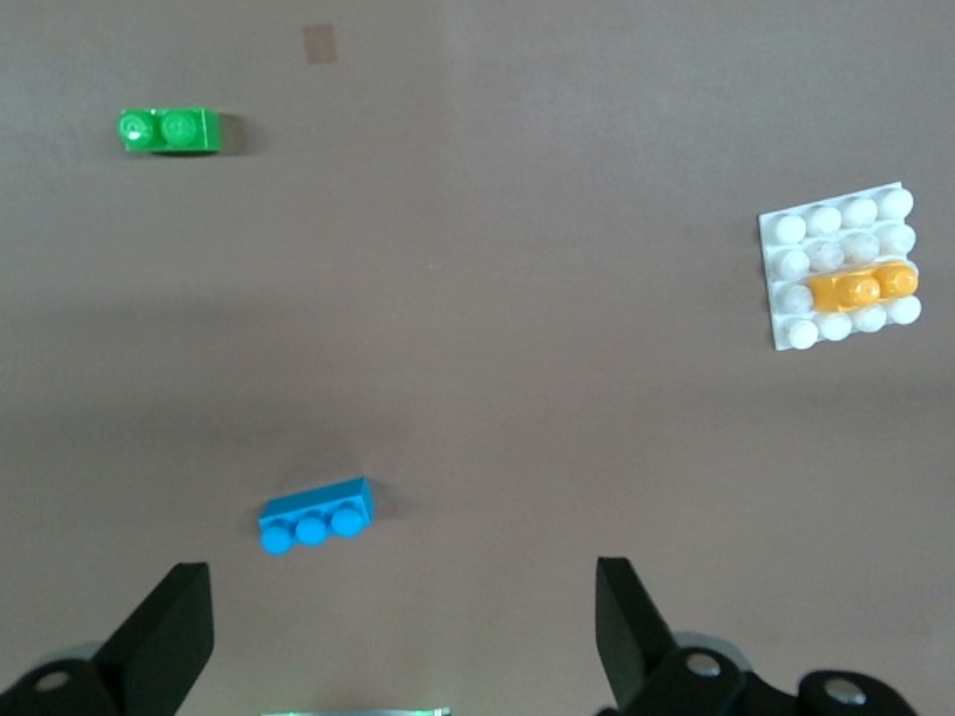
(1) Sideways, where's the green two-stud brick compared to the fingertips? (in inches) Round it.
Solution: 7 in to the left.
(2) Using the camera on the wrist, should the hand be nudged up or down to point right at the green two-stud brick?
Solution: Up.
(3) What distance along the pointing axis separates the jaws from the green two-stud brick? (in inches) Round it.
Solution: Approximately 13 in.
